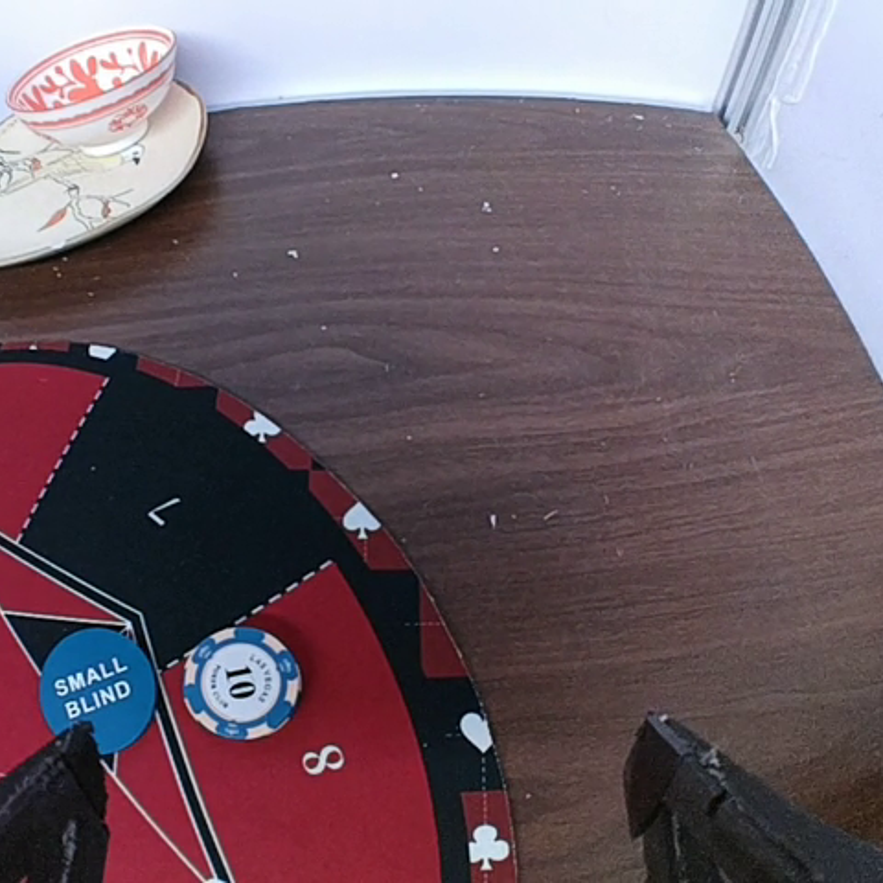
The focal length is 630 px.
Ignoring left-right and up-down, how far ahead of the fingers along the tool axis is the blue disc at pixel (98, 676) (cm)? 9.1 cm.
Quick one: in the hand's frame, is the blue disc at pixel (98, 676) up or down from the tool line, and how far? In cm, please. Go 7.7 cm down.
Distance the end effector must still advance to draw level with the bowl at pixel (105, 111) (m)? 0.291 m more.
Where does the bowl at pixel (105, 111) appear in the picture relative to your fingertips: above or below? In the picture, the bowl at pixel (105, 111) is above the fingertips.
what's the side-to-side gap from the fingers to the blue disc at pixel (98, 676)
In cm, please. Roughly 10.0 cm left.
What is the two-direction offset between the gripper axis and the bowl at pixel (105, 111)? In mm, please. The gripper should go 150 mm left and 136 mm up.
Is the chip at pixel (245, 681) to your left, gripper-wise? yes
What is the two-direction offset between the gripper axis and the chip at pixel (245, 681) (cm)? The sideways and vertical offset from the gripper's axis to the chip at pixel (245, 681) is 4.2 cm left and 7.0 cm down.
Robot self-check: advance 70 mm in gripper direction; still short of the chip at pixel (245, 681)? yes
